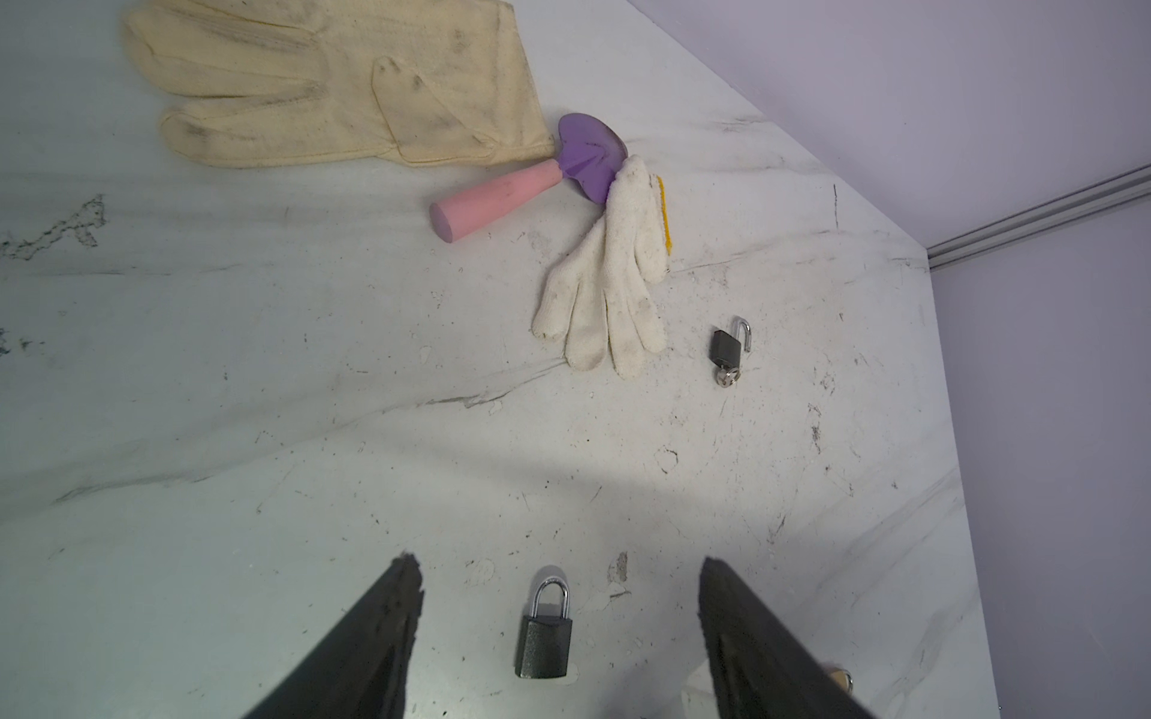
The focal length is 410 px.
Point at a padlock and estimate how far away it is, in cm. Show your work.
Location: (545, 633)
Edge pixels: (521, 625), (571, 630)
Size in pixels = sqrt((571 - 521)^2 + (630 - 625)^2) = 50 px
Real size: about 3.2 cm
Depth = focal length * real size / size in pixels = 410 * 3.2 / 50 = 26.2 cm
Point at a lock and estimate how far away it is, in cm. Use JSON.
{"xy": [725, 346], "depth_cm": 37.9}
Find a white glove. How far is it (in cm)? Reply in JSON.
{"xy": [401, 81], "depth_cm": 27.8}
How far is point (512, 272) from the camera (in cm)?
29.8
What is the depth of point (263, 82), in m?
0.23
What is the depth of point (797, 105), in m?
0.53
